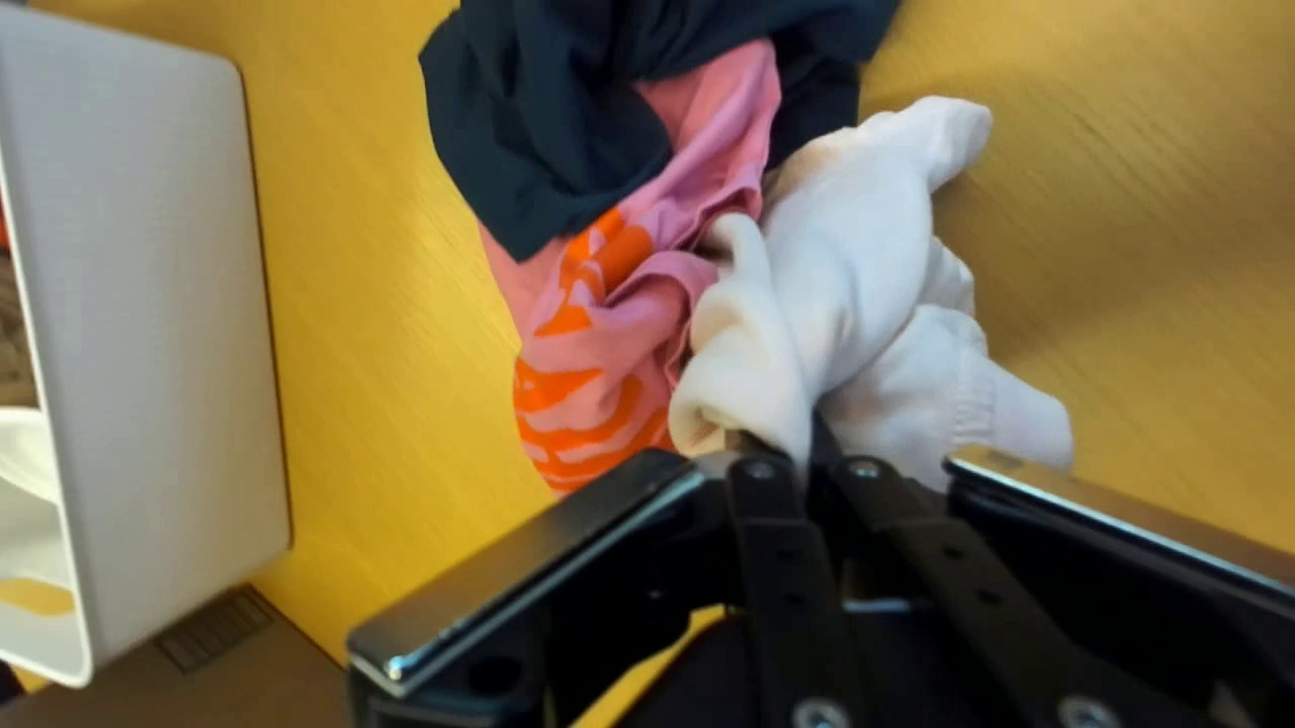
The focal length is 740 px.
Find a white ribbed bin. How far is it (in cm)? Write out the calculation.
Location: (123, 117)
Edge pixels: (31, 344), (270, 344)
Size in the image = 270 − 31 = 239 px
Real size ≈ 14.9 cm
Depth = focal length × real size / size in the image = 740 × 14.9 / 239 = 46.1 cm
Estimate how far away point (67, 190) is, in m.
0.413
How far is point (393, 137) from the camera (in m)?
0.472
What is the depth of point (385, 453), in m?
0.530
